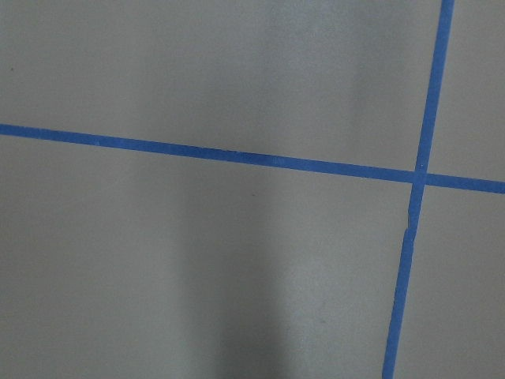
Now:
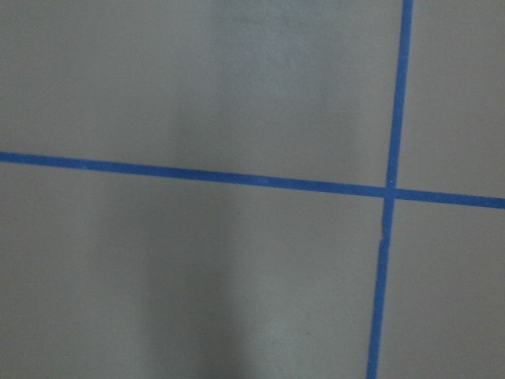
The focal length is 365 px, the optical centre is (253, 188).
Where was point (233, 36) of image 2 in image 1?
[286, 45]
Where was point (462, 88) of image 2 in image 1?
out of view
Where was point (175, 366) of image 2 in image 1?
out of view
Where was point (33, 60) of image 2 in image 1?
[84, 78]
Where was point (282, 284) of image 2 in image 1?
[337, 307]
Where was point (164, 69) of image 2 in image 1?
[214, 84]
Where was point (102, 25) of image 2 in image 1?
[151, 39]
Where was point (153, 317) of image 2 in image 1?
[206, 334]
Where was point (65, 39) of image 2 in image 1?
[114, 55]
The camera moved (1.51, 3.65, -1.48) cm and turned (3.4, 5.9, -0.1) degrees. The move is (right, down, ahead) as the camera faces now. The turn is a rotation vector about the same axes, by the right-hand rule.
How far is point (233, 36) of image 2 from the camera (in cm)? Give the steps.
In image 1: (286, 45)
Lens distortion: small
Corrected for the turn = (286, 45) rotated by (-3.4, -5.9, 0.1) degrees = (248, 70)
Parallax in y = 70 − 36 = 34 px
Pixels from centre = 70 − 188 = -118 px
Depth = (focal length × move down − pixels from centre × move ahead) / parallax = (365 × 3.65 − (-118) × (-1.48)) / 34 = (1332.25 − 174.64) / 34 = 1157.61 / 34 = 34.0 cm
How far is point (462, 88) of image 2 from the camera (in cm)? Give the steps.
In image 1: out of view, so can't triangulate
Estimated depth ≈ 34.1 cm
